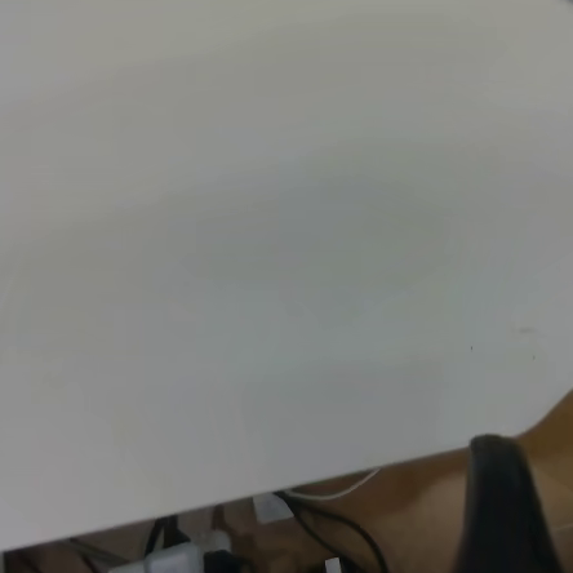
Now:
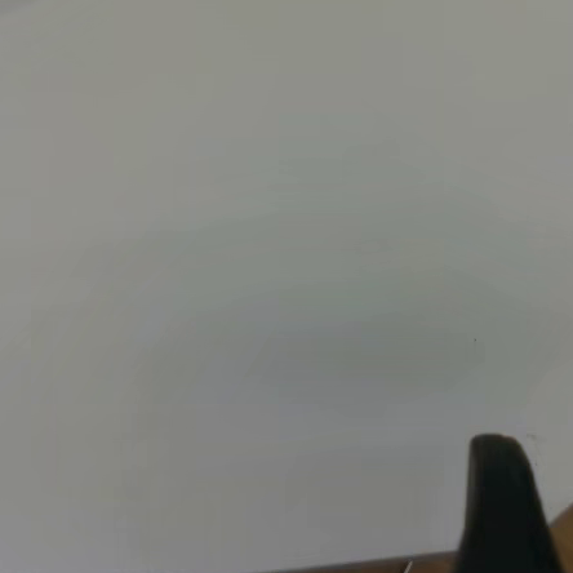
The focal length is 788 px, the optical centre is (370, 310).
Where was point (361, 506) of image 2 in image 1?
[364, 419]
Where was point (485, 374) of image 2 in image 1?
[473, 274]
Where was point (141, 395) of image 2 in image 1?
[130, 333]
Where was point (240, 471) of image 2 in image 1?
[241, 398]
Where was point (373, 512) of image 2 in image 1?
[376, 424]
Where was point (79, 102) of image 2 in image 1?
[6, 16]
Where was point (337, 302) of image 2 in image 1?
[315, 214]
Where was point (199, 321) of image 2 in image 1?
[176, 250]
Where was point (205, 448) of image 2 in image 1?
[203, 379]
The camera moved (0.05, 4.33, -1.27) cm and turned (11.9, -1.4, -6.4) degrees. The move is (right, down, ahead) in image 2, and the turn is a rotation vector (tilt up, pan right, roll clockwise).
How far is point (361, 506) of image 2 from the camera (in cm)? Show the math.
In image 1: (364, 419)
Lens distortion: small
Without the rotation = (364, 419) rotated by (-11.9, 1.4, 6.4) degrees = (361, 593)
Disparity in y = 593 - 506 = 87 px
Pixels from centre = 593 - 310 = 283 px
Depth = (focal length · move down - pixels from centre · move ahead) / disparity = (788 · 4.33 - 283 · (-1.27)) / 87 = (3412.04 - (-359.41)) / 87 = 3771.45 / 87 = 43.4 cm
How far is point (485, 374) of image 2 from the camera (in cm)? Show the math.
In image 1: (473, 274)
Lens distortion: small
Without the rotation = (473, 274) rotated by (-11.9, 1.4, 6.4) degrees = (488, 452)
Disparity in y = 452 - 374 = 78 px
Pixels from centre = 452 - 310 = 142 px
Depth = (focal length · move down - pixels from centre · move ahead) / disparity = (788 · 4.33 - 142 · (-1.27)) / 78 = (3412.04 - (-180.34)) / 78 = 3592.38 / 78 = 46.1 cm
